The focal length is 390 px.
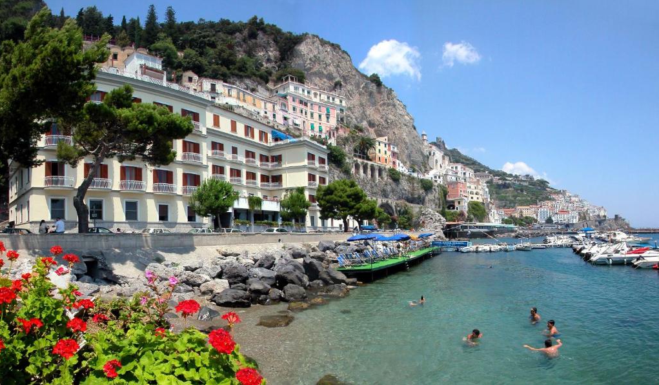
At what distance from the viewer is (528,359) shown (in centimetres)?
1308

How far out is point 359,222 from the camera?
5485 cm

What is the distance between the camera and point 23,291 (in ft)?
19.0

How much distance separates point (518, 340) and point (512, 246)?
57952mm

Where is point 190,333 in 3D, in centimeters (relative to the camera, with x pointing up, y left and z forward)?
(-190, 187, 524)

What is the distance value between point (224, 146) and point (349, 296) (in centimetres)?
2653

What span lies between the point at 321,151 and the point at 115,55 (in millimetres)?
45931

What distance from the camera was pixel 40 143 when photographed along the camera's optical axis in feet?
94.4

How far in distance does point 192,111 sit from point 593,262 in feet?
147

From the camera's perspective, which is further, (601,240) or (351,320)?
(601,240)

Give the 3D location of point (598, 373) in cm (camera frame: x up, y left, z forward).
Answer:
(-562, -836, 1208)

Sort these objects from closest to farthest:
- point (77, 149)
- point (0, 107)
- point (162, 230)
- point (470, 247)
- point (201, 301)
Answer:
point (0, 107)
point (201, 301)
point (77, 149)
point (162, 230)
point (470, 247)

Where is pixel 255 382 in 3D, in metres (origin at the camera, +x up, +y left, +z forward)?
(-1.99, 0.77, 4.08)

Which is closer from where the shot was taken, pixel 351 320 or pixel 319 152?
pixel 351 320

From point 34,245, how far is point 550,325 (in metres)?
23.2

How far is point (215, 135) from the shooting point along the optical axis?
4277 cm

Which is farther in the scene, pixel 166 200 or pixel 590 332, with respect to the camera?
pixel 166 200

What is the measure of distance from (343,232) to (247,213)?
12.1 m

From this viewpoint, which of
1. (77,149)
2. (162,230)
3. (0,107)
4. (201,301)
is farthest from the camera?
(162,230)

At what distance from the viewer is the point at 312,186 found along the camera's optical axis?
51.4m

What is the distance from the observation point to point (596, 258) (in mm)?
42087

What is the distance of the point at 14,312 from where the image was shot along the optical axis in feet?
16.9

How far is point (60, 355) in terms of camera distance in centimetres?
489
